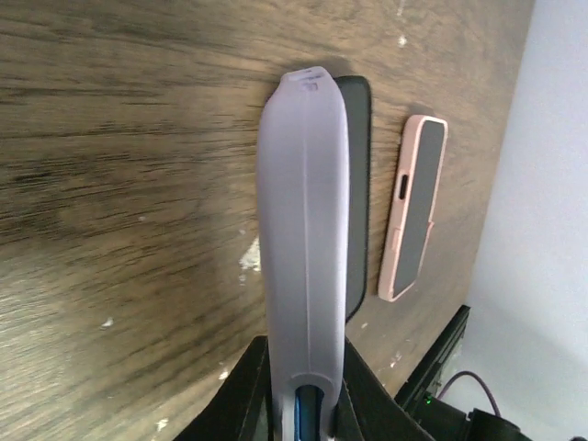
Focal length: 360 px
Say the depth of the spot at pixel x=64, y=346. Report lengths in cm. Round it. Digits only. 11
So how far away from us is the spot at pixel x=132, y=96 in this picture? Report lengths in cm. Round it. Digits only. 11
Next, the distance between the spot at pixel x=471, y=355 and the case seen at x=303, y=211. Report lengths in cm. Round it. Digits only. 86
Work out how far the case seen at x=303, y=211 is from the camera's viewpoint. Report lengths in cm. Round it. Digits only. 6
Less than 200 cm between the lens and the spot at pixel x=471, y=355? yes
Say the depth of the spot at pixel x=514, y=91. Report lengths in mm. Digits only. 640
